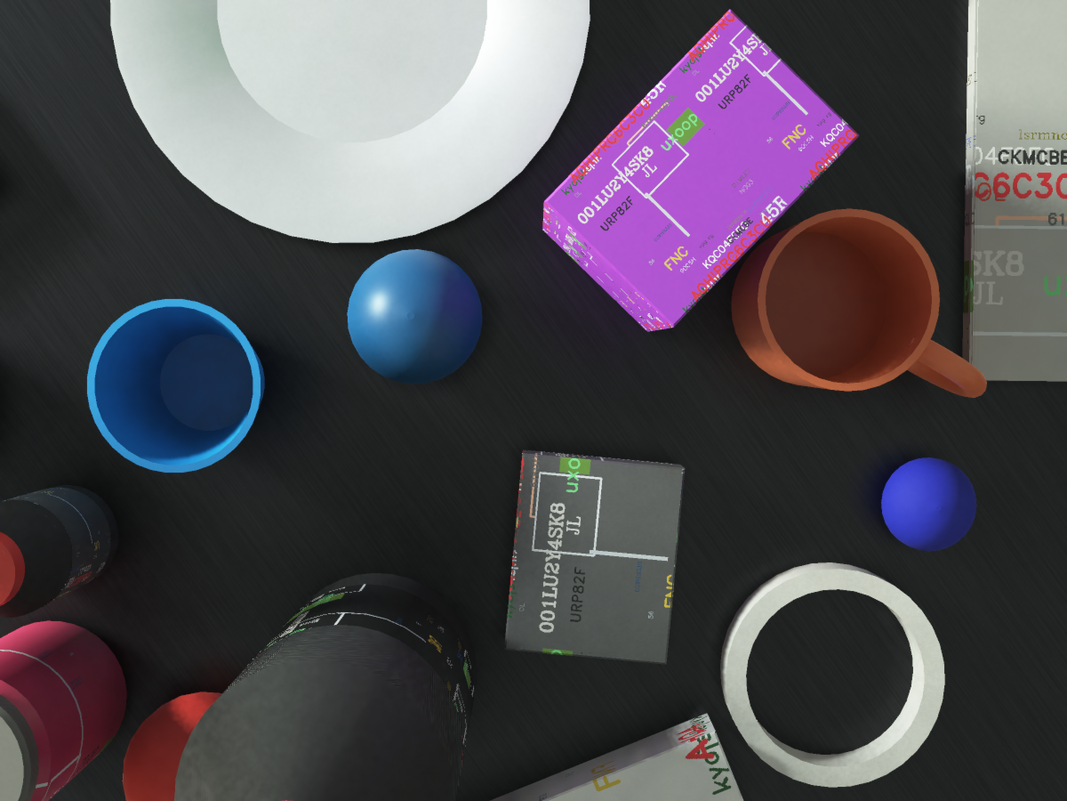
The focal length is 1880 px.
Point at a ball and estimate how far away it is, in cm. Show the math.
Pixel: (414, 316)
Edges: (367, 364), (461, 269)
Size in the image = √((461 - 367)² + (364 - 269)²) = 134 px
True size ≈ 5.5 cm
Distance = focal length × true size / size in the image = 1880 × 5.5 / 134 = 77.2 cm
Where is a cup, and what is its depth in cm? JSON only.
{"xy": [174, 385], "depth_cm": 81.7}
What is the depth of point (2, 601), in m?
0.687
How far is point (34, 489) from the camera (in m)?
0.823
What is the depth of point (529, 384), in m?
0.821
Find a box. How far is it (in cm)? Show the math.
Pixel: (594, 557)
Edges: (585, 656), (603, 457)
Size in the image = √((603 - 585)² + (656 - 457)²) = 200 px
True size ≈ 8.4 cm
Distance = focal length × true size / size in the image = 1880 × 8.4 / 200 = 79.0 cm
